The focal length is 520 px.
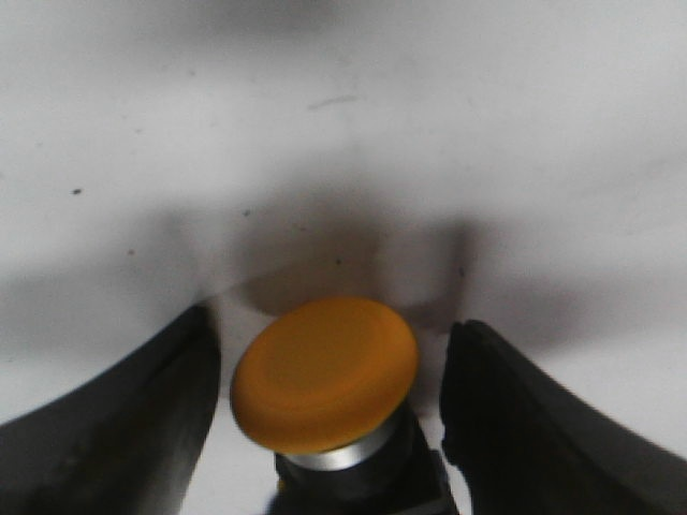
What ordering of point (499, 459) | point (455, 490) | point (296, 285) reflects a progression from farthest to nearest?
point (455, 490), point (296, 285), point (499, 459)

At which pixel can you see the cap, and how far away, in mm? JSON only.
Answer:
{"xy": [324, 370], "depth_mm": 98}

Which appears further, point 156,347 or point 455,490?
point 455,490

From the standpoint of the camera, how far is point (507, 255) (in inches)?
4.58

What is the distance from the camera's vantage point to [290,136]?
3.94 inches

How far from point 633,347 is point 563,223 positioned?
4.2 centimetres

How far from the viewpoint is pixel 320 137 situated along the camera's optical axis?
10.1 cm

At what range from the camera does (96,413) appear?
7.5 cm

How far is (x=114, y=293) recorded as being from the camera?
108mm

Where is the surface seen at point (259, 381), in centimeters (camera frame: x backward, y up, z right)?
(-9.9, -2.8, -1.6)

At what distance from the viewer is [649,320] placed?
0.420ft

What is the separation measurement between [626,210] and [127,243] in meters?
0.105

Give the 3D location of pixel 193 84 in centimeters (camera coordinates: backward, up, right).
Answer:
(-9.4, 2.7, -2.7)

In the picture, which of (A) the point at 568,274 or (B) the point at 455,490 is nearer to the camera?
(A) the point at 568,274

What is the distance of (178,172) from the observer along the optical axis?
10.0cm

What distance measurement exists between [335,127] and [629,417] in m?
0.111

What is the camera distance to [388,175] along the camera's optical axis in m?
0.106

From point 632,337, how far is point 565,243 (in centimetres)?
3.4
